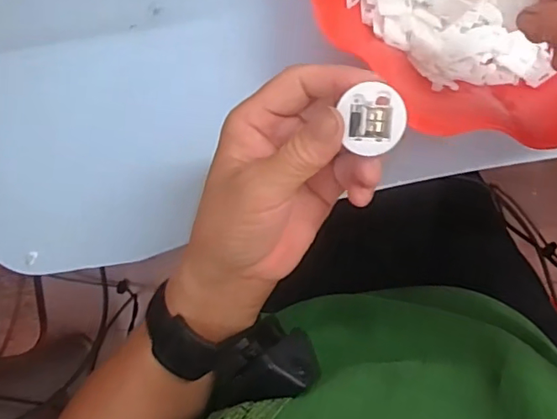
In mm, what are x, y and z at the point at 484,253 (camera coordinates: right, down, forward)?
(197, 42, 519)

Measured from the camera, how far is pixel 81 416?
1.133ft

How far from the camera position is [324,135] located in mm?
242

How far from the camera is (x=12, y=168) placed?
0.406 m

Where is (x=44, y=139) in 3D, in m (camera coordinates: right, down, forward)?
(-0.175, -0.053, 0.407)

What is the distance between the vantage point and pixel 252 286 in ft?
0.965

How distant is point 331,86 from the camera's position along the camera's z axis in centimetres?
25.9

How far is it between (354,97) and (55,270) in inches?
10.80

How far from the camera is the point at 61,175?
0.407 m

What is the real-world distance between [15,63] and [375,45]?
261mm

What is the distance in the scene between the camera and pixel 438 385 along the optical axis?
327 millimetres

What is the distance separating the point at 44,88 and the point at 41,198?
0.081 metres

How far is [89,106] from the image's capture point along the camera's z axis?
405 mm

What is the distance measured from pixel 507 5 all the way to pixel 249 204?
0.159 meters

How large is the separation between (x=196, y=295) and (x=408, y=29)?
206mm

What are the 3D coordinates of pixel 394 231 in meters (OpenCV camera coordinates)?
(0.114, 0.022, 0.531)

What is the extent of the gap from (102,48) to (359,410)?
0.301 meters

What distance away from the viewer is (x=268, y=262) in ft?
0.932
